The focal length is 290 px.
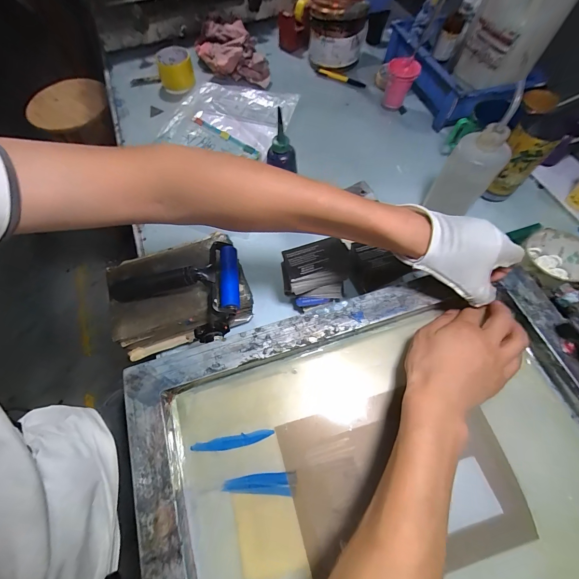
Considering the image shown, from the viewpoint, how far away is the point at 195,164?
0.268 meters

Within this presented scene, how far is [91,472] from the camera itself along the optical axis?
355 millimetres

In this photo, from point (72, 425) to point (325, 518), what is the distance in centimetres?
36.0

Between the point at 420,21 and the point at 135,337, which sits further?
the point at 420,21

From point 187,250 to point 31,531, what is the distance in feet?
1.217

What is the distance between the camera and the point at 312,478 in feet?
0.964

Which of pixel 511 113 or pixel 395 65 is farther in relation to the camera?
pixel 395 65

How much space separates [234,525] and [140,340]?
0.274m

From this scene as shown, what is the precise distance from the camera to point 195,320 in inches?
17.00

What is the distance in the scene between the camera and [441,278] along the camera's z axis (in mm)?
327

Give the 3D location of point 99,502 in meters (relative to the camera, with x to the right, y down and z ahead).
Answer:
(-0.237, 0.265, 0.342)

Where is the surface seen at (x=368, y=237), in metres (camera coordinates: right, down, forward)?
(0.081, -0.053, 0.311)

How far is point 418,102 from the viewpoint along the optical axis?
73.9 cm

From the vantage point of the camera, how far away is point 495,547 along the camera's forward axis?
0.892 ft

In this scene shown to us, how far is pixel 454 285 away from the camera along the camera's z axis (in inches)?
12.85

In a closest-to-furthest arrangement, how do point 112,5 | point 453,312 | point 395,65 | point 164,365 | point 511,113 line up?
1. point 164,365
2. point 453,312
3. point 511,113
4. point 395,65
5. point 112,5

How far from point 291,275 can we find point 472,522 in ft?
1.073

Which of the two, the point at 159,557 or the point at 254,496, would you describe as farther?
the point at 254,496

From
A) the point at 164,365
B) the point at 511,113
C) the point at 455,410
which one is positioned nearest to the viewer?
the point at 455,410

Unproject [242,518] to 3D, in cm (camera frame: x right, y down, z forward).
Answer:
(-4.6, 22.8, 27.9)

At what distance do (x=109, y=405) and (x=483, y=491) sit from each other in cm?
51.3

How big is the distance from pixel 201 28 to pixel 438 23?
673 mm

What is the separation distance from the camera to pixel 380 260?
447mm
